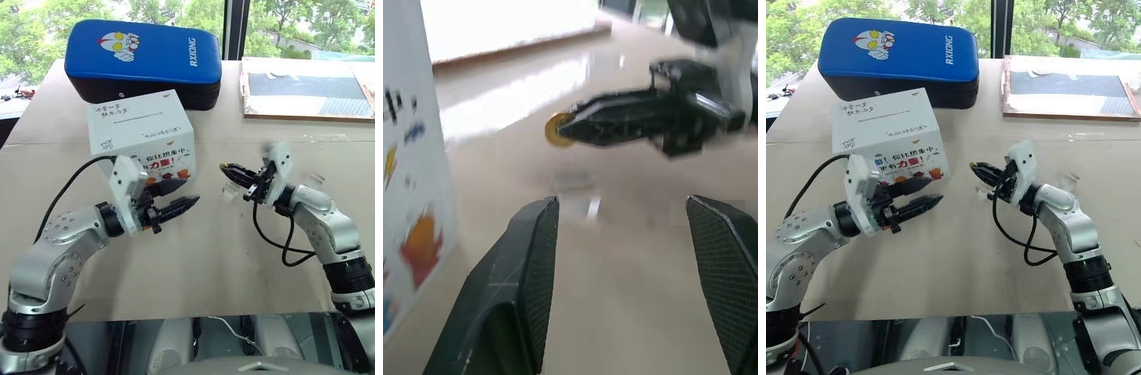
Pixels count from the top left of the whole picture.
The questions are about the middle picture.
Query: I want to know how far the small shiny gold coin @ column 554, row 130 is from the camera. I need it in cm.
Result: 20.0 cm.
Query: Estimate how far from the lens the spot at column 743, row 118 is. I need it in cm.
Result: 17.1 cm.
Query: Pick the farther one: the spot at column 608, row 340 or the spot at column 730, row 298.
Result: The spot at column 608, row 340.
